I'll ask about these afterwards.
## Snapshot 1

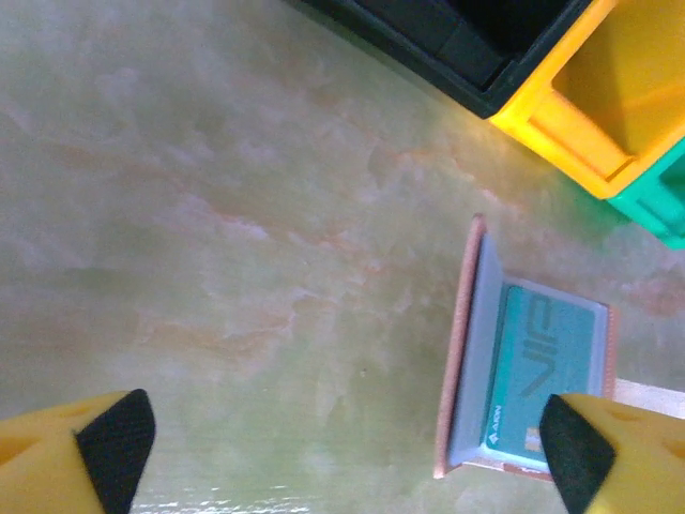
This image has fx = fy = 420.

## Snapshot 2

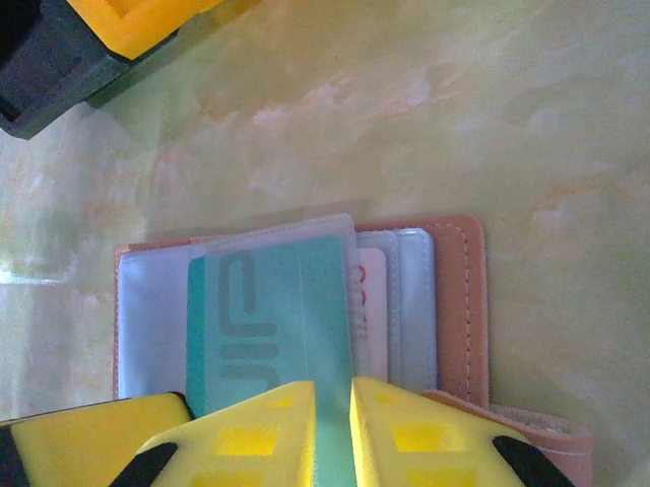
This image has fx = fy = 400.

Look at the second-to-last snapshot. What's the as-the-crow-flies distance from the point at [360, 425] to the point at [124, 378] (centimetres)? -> 9.7 cm
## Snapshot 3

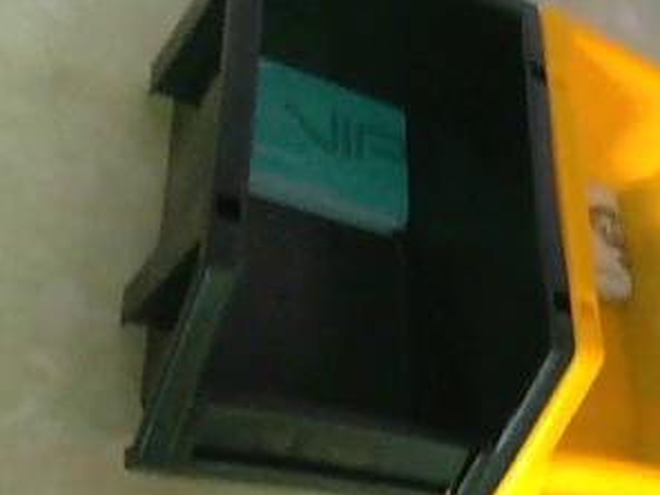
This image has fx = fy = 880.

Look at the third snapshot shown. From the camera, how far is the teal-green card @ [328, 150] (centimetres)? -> 34.1 cm
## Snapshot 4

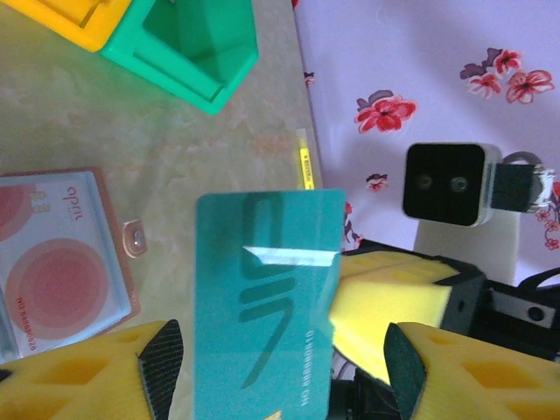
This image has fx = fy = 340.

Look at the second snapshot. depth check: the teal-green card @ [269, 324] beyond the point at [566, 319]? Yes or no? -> Yes
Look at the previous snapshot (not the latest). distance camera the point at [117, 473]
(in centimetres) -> 25.8 cm
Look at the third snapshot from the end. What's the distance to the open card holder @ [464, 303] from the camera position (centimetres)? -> 8.6 cm
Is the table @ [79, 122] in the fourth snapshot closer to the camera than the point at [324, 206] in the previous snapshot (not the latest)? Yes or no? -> Yes
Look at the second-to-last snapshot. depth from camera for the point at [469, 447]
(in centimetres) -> 27.1 cm
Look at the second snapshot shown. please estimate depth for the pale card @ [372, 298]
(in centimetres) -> 9.3 cm
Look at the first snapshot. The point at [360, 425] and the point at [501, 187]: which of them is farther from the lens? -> The point at [501, 187]
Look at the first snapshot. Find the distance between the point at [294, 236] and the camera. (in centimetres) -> 17.1 cm
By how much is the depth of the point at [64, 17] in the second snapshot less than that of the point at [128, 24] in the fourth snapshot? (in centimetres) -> 8.0 cm
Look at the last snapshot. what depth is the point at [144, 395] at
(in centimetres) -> 7.1 cm
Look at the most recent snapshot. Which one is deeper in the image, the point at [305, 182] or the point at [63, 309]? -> The point at [305, 182]
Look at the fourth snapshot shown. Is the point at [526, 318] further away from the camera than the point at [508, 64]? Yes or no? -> No
